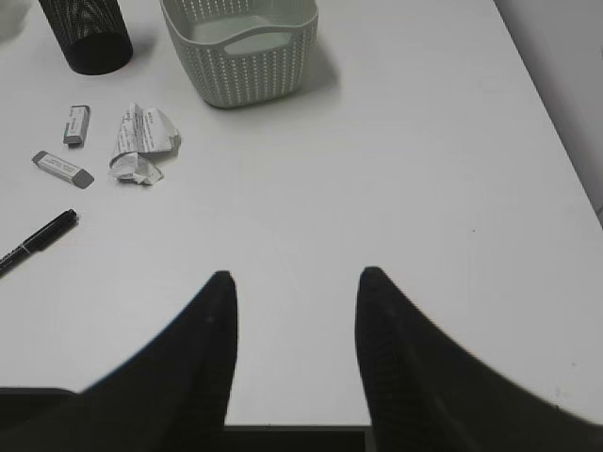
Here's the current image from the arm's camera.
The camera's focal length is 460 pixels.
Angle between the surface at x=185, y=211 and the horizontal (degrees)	0
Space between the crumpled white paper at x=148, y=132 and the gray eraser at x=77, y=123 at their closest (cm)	5.5
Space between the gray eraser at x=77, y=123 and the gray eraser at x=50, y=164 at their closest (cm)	1.8
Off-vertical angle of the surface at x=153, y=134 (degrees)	63
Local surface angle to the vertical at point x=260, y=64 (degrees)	7
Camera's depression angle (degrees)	55
